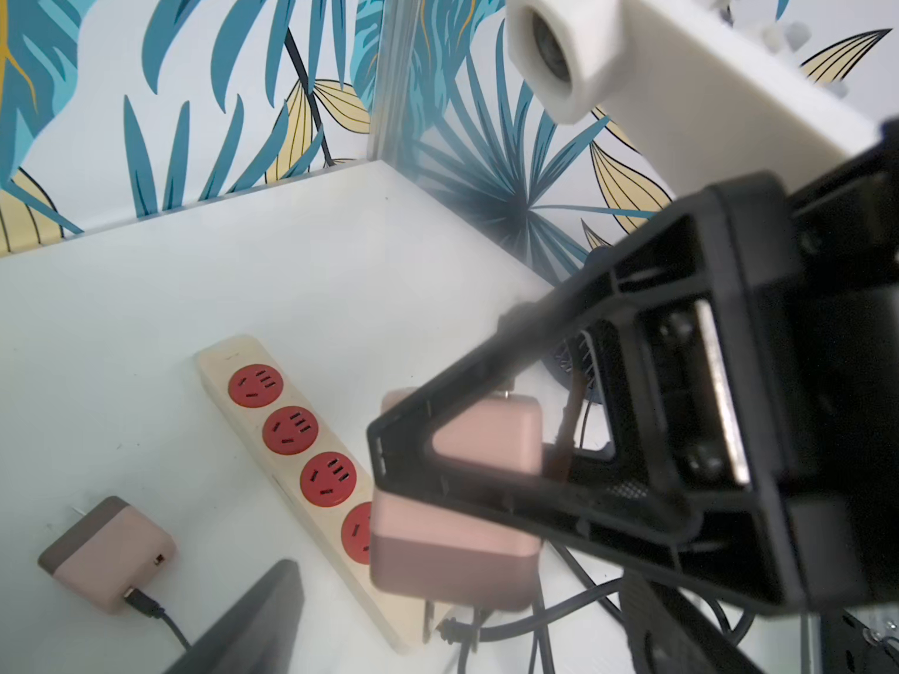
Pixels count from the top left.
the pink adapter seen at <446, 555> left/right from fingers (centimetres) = 0.3 to the left
